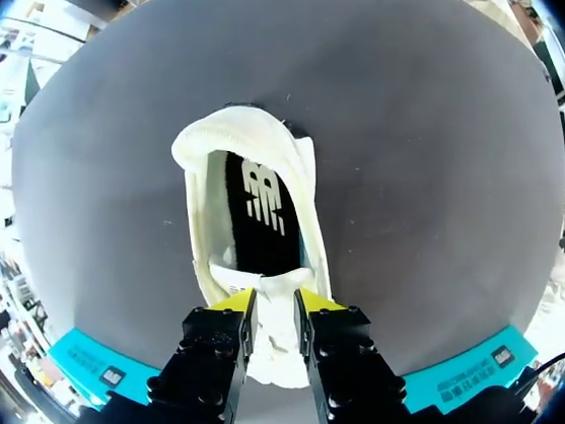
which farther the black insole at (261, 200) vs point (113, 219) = point (113, 219)
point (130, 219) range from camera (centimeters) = 21.9
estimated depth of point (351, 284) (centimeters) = 21.5
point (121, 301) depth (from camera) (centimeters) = 25.1
